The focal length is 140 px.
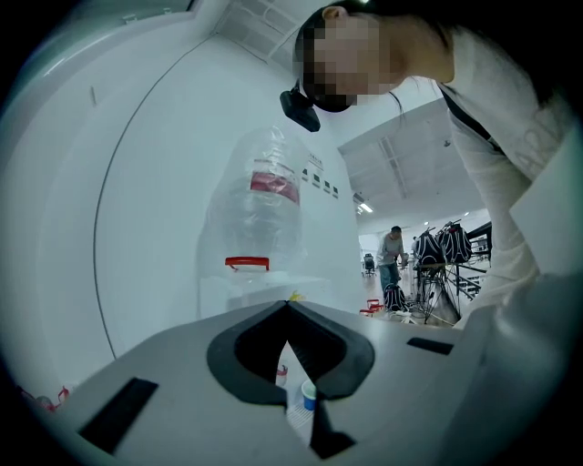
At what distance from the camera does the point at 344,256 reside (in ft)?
3.549

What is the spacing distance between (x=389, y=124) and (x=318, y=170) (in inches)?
45.19

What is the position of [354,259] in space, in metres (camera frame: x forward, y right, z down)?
(1.237, 0.610, 0.260)

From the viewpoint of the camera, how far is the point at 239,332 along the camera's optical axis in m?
0.060

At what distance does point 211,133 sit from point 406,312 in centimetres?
304.8

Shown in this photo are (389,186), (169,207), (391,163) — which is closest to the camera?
(169,207)

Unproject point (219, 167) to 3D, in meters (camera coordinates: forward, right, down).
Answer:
(0.488, -0.287, -0.263)

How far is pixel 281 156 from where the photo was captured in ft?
1.372

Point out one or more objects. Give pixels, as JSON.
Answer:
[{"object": "red tap", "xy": [283, 371]}]

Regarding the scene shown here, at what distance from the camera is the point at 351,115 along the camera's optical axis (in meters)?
1.428

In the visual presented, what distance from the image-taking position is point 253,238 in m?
0.348

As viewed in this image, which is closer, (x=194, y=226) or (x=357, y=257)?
(x=194, y=226)

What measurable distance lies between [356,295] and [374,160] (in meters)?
3.635

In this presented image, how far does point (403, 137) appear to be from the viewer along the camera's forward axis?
2.266 metres

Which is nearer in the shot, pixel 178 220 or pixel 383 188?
pixel 178 220

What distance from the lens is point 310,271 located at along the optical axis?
74.5 centimetres

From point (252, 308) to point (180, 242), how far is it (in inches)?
16.73

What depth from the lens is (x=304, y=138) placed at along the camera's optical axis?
955 mm
